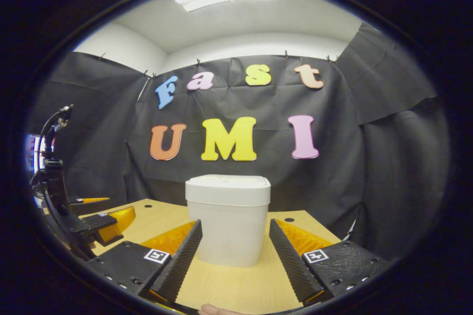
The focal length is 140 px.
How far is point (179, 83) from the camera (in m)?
0.999
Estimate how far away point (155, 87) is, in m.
1.048
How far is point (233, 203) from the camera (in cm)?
29.7
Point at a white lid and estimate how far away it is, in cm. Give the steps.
Position in the image: (223, 190)
Edge pixels: (185, 188), (270, 191)
Apparent size = sqrt((270 - 185)**2 + (191 - 188)**2) = 85 px
Real size ~ 19.5 cm
Depth = focal length * real size / apparent size = 140 * 19.5 / 85 = 32.1 cm
